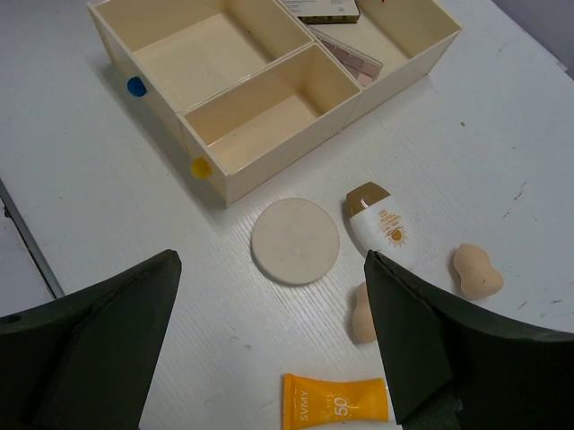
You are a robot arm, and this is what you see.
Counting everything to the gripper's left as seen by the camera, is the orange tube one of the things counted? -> no
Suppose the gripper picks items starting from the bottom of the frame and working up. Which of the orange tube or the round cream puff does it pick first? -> the orange tube
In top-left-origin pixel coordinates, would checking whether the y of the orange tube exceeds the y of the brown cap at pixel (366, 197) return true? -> yes
